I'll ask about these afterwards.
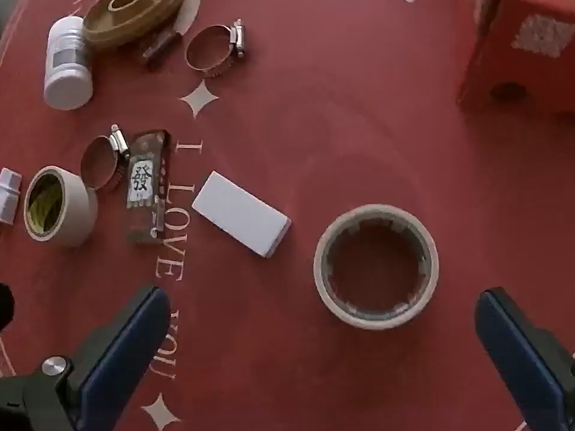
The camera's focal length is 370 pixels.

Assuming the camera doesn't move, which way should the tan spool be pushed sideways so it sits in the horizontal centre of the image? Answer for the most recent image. right
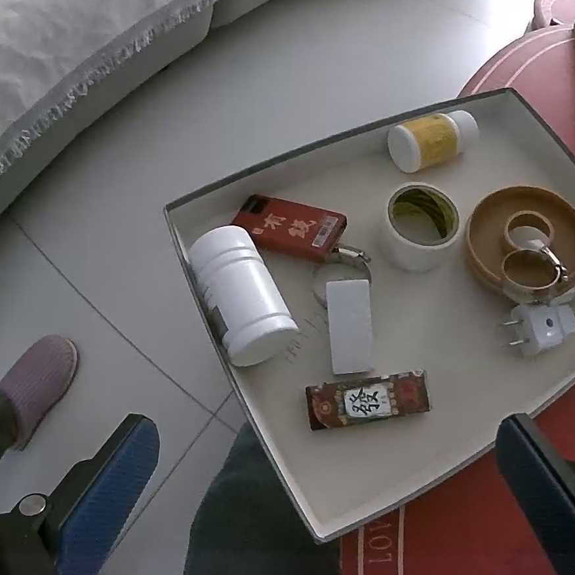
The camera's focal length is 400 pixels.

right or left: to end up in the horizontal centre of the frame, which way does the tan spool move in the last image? left
